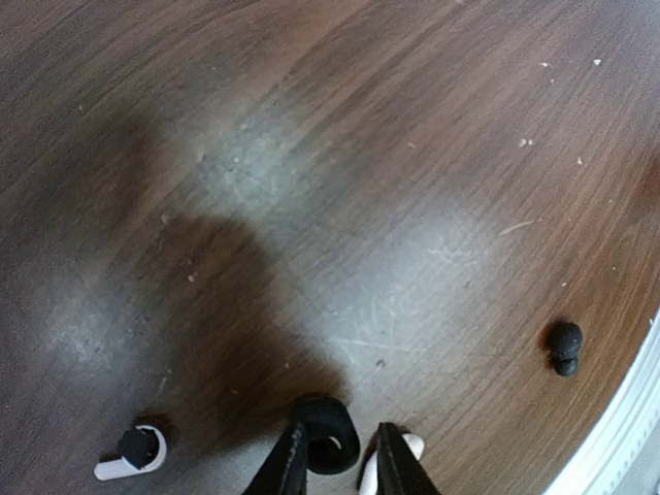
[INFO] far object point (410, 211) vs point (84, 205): point (410, 211)
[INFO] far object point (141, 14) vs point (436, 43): point (436, 43)
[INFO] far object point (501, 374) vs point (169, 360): point (501, 374)
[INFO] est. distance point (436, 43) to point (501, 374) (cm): 13.5
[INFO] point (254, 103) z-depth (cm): 9.3
